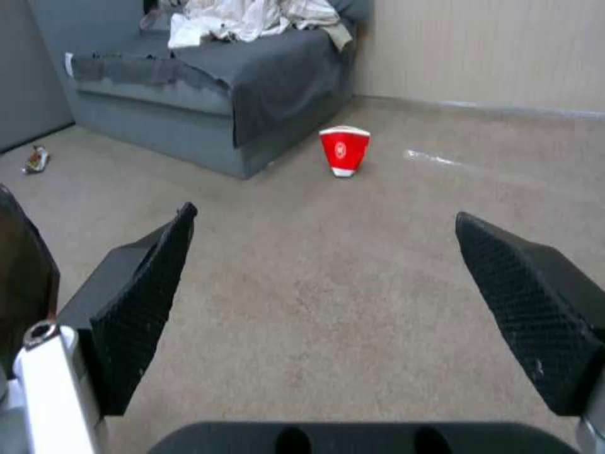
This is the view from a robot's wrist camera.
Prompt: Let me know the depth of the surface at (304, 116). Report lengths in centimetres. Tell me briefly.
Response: 112.9 cm, roughly.

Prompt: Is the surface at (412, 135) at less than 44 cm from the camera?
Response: nope

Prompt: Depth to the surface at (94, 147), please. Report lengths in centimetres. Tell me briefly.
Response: About 144.2 cm.

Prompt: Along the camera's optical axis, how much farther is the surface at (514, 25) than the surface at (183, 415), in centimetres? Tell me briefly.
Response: Roughly 55.0 cm.

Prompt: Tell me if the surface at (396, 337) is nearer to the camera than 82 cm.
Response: yep

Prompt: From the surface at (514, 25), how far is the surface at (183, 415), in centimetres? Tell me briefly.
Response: Roughly 129.8 cm in a straight line.

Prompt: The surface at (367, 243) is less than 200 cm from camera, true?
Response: yep

